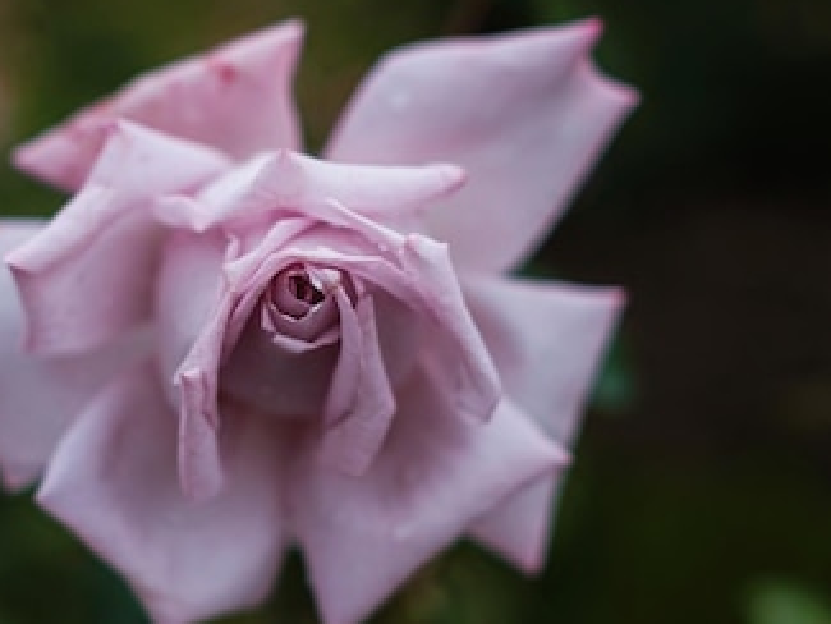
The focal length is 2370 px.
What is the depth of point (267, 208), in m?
0.307
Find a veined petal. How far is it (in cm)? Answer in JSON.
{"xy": [489, 129], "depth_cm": 33.8}
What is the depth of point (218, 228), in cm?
31.2
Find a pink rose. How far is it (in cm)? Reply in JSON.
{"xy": [292, 320], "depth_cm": 30.5}
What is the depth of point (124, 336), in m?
0.338
